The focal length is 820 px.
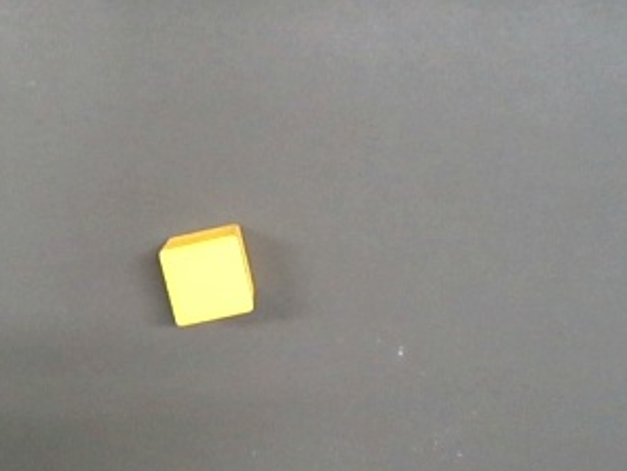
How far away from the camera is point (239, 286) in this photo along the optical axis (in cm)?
50.8

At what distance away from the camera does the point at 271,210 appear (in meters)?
0.553

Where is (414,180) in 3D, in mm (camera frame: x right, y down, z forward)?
(66, -36, 557)

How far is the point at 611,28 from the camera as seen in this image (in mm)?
552

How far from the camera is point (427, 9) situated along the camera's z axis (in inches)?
21.32

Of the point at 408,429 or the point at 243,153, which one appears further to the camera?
the point at 408,429

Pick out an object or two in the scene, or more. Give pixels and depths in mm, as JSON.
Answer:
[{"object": "block", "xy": [210, 275], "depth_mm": 505}]

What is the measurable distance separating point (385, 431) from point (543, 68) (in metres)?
0.267

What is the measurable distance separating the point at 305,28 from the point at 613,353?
1.001 ft

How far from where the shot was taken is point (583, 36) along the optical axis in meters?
0.551

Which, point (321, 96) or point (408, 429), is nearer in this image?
point (321, 96)

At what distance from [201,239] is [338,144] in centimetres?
11.2

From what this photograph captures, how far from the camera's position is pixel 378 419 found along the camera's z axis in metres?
0.581

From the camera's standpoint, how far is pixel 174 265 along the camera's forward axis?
50.2 cm

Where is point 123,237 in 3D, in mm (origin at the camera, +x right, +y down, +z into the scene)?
(-130, 1, 549)

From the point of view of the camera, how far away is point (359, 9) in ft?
1.766

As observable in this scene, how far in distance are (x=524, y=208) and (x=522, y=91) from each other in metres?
0.076
